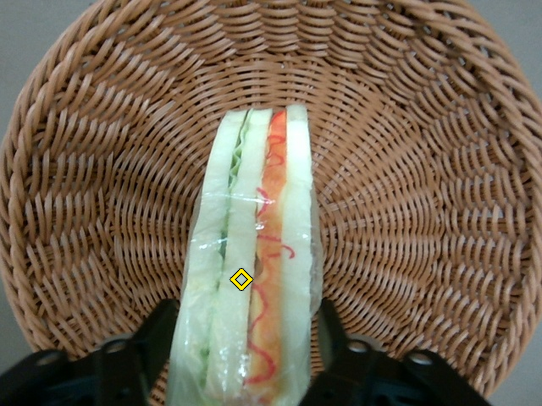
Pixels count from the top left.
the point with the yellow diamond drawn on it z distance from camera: 123 mm
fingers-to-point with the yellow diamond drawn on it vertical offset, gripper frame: 32 mm up
